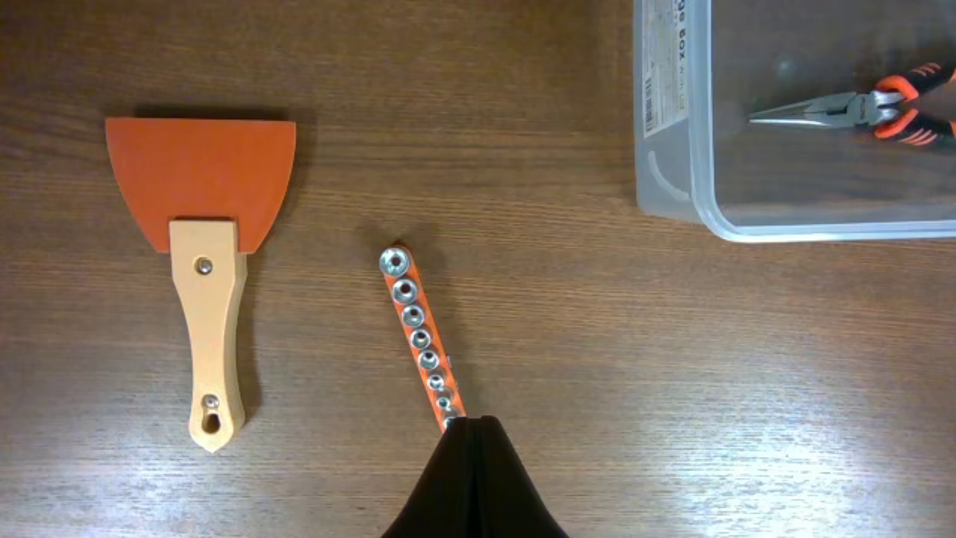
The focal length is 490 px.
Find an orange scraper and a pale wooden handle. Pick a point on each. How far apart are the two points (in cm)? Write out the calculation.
Orange scraper: at (200, 169), depth ≈ 25.5 cm
Pale wooden handle: at (206, 259), depth ≈ 25.9 cm
Gap across the image ≈ 4.7 cm
Depth gap = 25.9 - 25.5 = 0.4 cm
Total distance = √(gap across the image² + depth gap²) = √(4.7² + 0.4²) = 4.7 cm
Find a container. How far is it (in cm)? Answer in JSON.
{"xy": [735, 57], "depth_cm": 27.4}
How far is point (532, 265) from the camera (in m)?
0.282
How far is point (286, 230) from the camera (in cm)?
27.4
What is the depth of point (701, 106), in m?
0.184
